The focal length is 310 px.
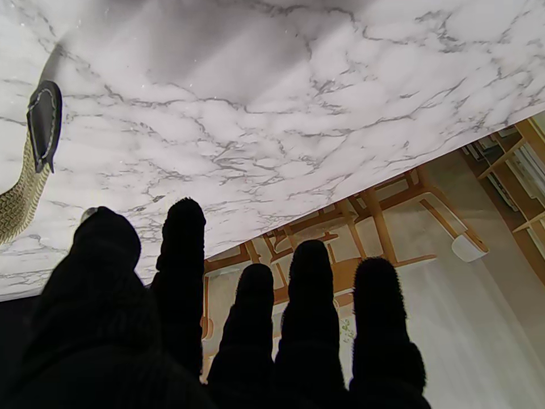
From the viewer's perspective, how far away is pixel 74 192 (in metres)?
0.22

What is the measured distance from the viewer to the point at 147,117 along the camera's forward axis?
178mm

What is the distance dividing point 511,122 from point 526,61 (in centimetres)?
15.9

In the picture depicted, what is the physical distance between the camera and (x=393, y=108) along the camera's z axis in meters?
0.28

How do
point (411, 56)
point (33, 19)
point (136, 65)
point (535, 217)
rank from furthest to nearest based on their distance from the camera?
point (535, 217)
point (411, 56)
point (136, 65)
point (33, 19)

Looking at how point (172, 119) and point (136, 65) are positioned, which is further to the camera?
point (172, 119)

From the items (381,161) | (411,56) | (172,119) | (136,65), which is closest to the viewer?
(136,65)

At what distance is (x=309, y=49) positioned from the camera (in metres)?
0.18

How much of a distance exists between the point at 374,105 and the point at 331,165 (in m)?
0.10

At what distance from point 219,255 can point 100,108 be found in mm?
608

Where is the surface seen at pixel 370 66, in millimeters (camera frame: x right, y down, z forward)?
(62, -88, 212)

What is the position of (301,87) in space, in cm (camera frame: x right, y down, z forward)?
(1.7, -7.4, 20.6)

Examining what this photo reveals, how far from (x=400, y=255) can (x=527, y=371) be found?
255 millimetres

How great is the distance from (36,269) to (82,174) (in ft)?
0.75

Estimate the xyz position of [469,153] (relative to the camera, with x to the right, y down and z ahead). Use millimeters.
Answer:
(386, -99, 669)

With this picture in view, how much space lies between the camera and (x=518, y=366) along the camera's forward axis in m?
0.54

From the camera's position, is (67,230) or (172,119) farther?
(67,230)

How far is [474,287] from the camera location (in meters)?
0.59

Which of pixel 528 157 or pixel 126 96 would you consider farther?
pixel 528 157

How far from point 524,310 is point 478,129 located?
36.3 centimetres

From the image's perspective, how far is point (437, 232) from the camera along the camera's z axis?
642 mm

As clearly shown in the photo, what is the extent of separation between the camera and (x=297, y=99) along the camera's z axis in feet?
0.71

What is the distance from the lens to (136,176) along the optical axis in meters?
0.23
